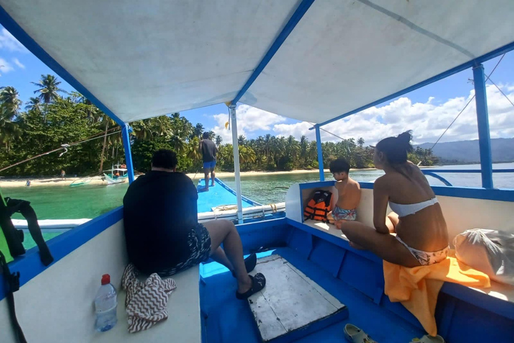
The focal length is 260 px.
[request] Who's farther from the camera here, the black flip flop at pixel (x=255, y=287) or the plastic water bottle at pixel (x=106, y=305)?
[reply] The more distant is the black flip flop.
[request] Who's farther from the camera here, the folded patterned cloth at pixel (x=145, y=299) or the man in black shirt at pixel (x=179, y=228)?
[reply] The more distant is the man in black shirt.
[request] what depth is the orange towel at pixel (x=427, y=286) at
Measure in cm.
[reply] Roughly 139.8 centimeters.
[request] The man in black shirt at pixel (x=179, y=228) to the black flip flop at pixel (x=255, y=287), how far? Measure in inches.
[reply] Close to 28.1 inches.
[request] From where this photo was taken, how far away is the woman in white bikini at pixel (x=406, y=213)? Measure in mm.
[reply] It's roughly 1480 millimeters from the lens.
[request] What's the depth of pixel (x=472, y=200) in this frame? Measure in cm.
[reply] I'd estimate 165.1 centimeters.
